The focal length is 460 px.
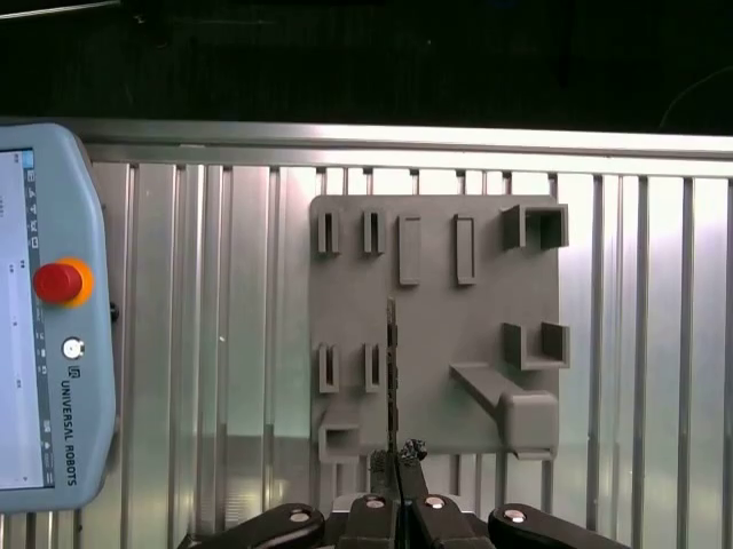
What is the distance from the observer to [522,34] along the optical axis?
1181 millimetres

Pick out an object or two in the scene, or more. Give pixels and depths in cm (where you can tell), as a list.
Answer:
- holder plate (436, 333): 37.7 cm
- ram (392, 365)
- teach pendant (53, 344): 33.8 cm

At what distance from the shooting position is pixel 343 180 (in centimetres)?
38.3

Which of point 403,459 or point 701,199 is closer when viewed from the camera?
point 403,459

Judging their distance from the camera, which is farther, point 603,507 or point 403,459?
point 603,507

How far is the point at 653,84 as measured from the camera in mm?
1188

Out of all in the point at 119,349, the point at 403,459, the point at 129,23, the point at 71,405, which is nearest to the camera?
the point at 403,459

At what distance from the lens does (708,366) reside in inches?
15.25

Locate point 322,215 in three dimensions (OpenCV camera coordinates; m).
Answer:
(-0.033, -0.051, 0.354)

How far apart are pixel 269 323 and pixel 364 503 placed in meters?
0.281

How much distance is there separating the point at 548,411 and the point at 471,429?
0.490 feet

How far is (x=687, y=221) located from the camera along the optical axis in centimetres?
38.9

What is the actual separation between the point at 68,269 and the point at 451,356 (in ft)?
0.979

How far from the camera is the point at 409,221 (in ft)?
1.208

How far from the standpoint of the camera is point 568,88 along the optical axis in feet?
3.873

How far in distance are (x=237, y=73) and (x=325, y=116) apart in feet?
0.823

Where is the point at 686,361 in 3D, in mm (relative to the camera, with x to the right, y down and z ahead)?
(278, 70, 387)

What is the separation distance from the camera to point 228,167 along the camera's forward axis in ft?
1.260
